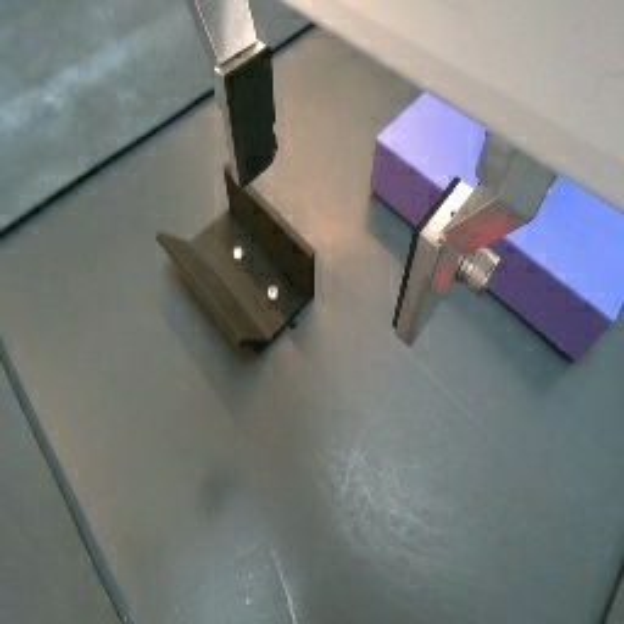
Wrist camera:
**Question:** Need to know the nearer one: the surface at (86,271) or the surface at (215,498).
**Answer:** surface at (215,498)

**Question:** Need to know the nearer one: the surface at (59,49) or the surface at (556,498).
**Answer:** surface at (556,498)

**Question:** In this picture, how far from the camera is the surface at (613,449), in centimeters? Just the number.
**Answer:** 29.6

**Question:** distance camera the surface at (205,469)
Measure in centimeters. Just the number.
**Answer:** 29.2

